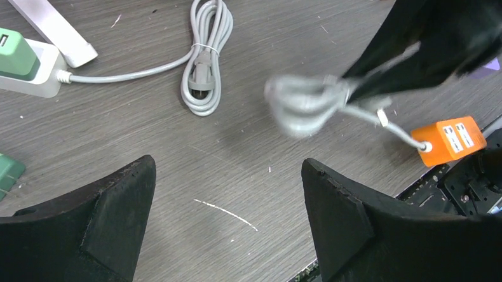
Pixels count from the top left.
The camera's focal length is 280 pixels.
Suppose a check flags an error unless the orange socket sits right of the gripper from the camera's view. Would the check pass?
yes
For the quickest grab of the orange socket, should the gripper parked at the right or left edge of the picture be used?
right
